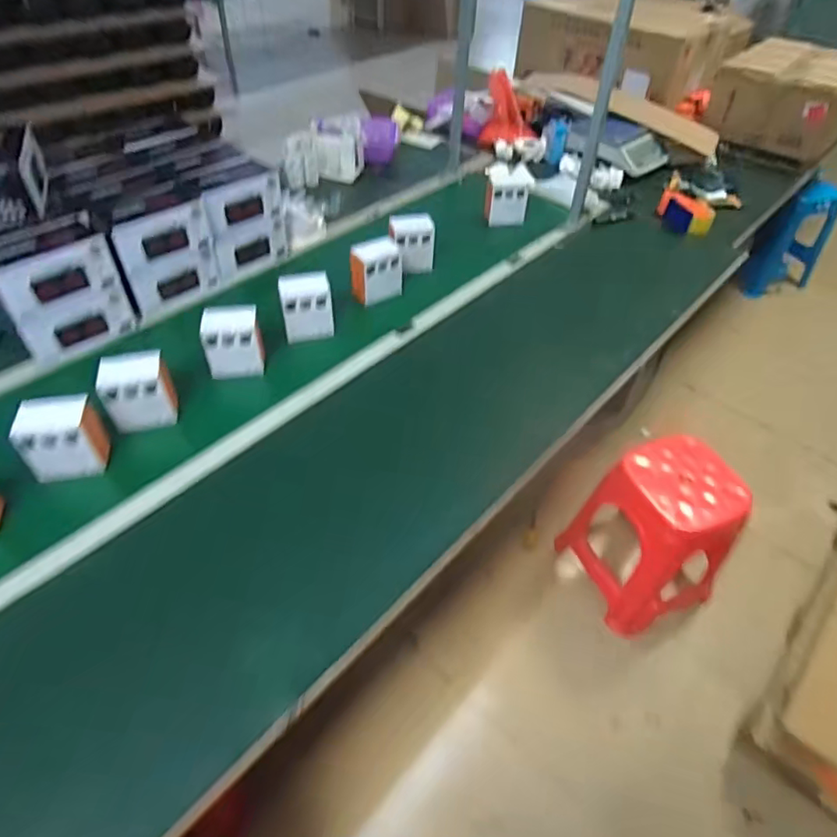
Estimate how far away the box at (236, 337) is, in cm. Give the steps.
Edges: (231, 305), (231, 379)
Physical size ≈ 13.8 cm
Apparent size = 379 - 305 = 74 px
Focal length ≈ 560 px
Depth = focal length · physical size / apparent size = 560 · 13.8 / 74 = 104.4 cm
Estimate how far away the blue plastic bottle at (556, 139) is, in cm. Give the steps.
Edges: (560, 117), (550, 165)
Physical size ≈ 15.4 cm
Apparent size = √((560 - 550)² + (165 - 117)²) = 49 px
Depth = focal length · physical size / apparent size = 560 · 15.4 / 49 = 176.0 cm
